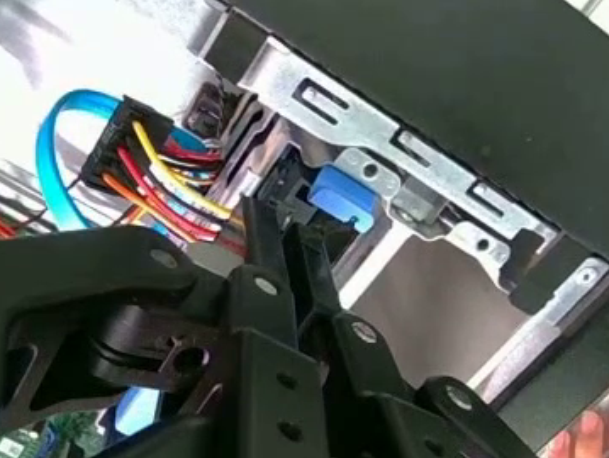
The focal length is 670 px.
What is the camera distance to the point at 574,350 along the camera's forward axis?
17.2 centimetres

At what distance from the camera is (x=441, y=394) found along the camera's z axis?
12.0 centimetres

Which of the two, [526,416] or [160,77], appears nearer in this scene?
[526,416]

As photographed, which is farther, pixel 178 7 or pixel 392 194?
pixel 392 194

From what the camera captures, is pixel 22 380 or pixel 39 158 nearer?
pixel 22 380

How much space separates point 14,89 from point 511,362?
245 mm

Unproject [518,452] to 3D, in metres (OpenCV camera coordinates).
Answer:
(0.036, 0.037, 0.114)

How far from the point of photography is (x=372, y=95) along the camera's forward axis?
14.4 cm

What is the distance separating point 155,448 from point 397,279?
0.765 feet

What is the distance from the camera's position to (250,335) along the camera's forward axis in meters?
0.097

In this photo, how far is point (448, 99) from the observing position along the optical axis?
145 mm

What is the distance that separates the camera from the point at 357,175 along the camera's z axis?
0.166 meters

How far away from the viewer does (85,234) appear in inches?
4.08

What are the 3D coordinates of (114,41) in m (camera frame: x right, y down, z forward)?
(-0.084, -0.083, 0.298)

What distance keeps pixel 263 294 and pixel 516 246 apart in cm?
8.3

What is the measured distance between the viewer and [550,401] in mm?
178

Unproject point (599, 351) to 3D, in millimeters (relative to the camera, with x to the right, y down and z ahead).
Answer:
(72, 31, 173)

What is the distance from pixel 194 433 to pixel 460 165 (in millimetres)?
96

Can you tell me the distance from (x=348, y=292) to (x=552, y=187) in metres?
0.057

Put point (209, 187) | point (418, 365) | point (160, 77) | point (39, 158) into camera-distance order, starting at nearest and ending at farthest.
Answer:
point (39, 158) < point (209, 187) < point (418, 365) < point (160, 77)

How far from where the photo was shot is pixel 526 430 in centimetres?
18.0

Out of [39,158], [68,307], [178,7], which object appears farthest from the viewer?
[39,158]

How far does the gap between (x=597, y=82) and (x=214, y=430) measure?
109mm
